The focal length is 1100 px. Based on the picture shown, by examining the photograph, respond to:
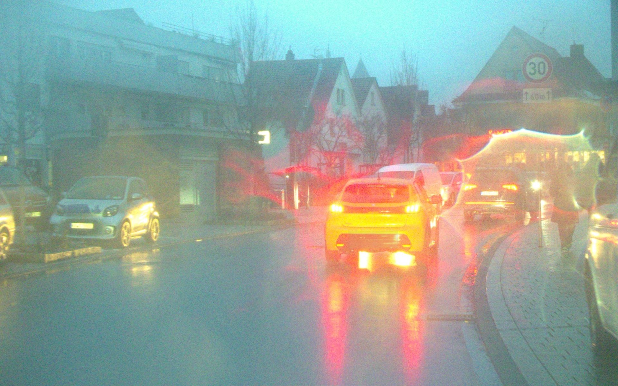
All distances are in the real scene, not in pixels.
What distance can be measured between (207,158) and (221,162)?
34.5 inches

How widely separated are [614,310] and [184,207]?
29.0 metres

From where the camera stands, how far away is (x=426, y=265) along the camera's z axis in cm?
1736

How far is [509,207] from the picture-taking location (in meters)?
32.5

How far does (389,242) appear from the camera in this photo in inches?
685

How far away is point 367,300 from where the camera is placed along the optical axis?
17412mm

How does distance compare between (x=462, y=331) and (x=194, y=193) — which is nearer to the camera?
(x=462, y=331)

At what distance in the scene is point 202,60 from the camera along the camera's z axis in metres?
68.9

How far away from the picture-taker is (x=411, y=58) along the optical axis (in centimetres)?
4699

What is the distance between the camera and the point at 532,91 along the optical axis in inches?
823

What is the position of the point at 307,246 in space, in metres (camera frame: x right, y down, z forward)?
(0.01, 0.91, 17.48)

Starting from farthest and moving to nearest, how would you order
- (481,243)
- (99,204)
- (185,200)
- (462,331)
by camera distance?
(185,200) > (481,243) > (99,204) > (462,331)

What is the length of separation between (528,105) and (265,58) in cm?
1468

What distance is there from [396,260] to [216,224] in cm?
1640

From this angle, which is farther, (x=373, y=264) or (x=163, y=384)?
(x=373, y=264)

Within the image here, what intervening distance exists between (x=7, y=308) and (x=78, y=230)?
1465cm

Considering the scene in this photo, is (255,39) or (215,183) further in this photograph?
(215,183)

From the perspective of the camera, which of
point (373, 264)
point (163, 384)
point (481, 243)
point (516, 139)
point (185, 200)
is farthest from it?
point (185, 200)

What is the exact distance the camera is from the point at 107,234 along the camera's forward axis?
23271 millimetres

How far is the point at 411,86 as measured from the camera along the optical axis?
46786mm

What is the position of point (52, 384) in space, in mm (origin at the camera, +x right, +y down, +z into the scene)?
(-1844, 1412, 7998)

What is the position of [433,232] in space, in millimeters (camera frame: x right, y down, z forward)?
(1994, 672, 17379)

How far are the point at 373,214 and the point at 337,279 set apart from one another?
3.86ft
